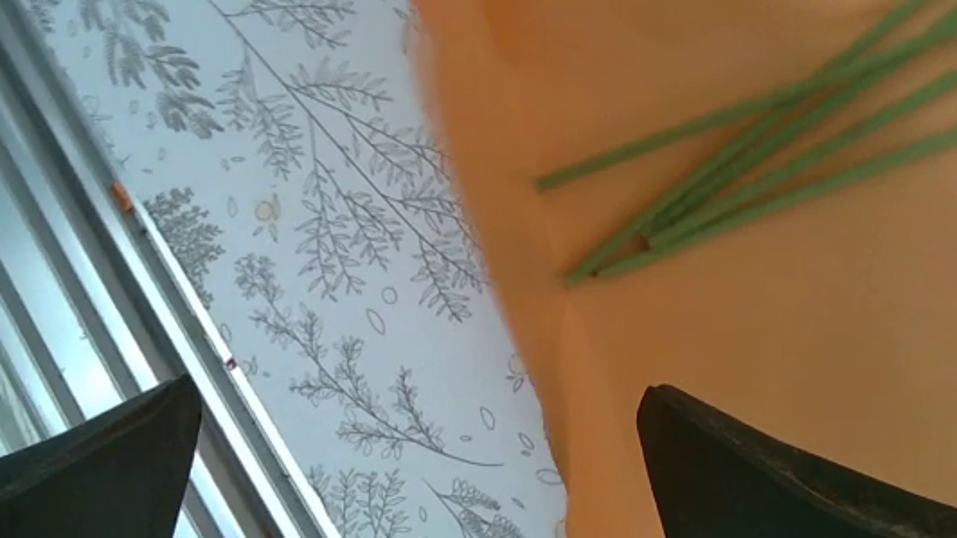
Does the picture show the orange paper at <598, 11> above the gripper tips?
Yes.
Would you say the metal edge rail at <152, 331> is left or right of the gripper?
It's left for the metal edge rail at <152, 331>.
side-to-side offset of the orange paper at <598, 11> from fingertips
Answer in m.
It's 0.064 m right.
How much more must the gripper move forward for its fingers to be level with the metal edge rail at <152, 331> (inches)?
Looks like 4.0 in.
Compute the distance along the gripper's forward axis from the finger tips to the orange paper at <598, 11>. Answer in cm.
Estimated 16.5 cm.
